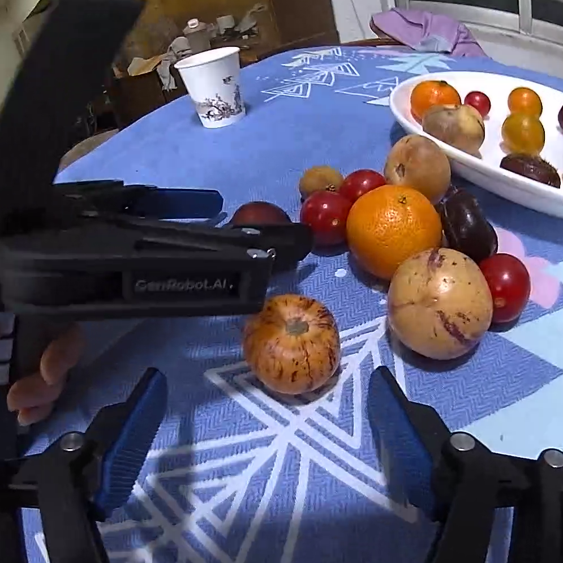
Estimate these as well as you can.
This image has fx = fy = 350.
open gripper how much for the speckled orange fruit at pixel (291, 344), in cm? 3.7
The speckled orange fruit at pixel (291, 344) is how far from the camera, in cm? 12.6
